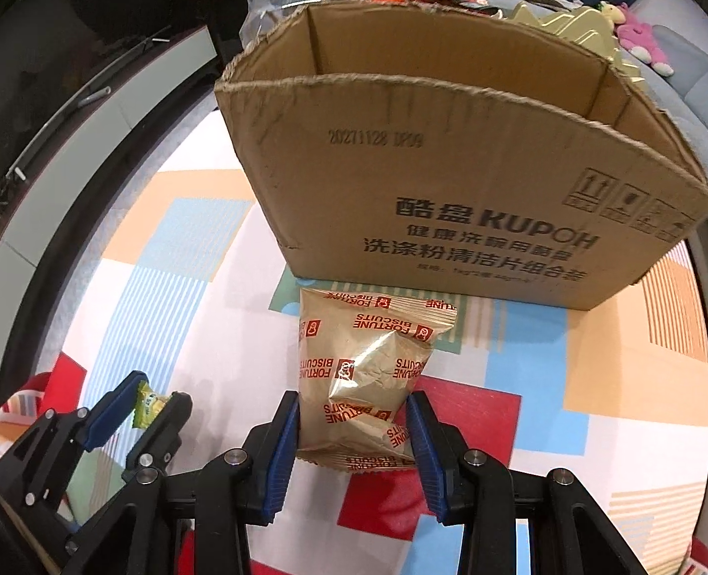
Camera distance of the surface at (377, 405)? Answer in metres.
Approximately 0.108 metres.
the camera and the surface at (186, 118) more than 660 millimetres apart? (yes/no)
Yes.
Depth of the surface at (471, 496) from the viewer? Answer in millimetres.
It's 62 millimetres away.
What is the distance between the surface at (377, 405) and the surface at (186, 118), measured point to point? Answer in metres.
Just about 1.584 metres.
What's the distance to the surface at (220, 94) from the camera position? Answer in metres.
It's 0.080 metres away.
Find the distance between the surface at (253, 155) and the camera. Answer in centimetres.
10.6 centimetres.
